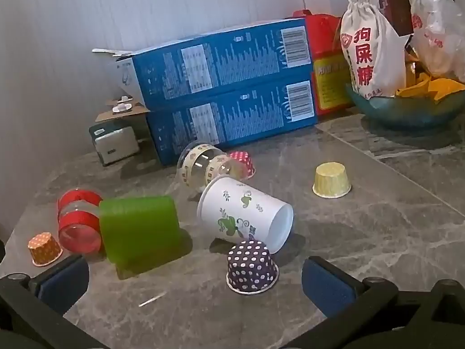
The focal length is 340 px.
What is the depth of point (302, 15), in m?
0.64
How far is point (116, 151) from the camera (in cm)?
66.7
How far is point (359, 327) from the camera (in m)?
0.06
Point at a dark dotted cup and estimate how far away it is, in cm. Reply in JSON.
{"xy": [253, 273], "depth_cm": 27.3}
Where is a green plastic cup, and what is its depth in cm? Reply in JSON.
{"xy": [138, 228], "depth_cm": 33.6}
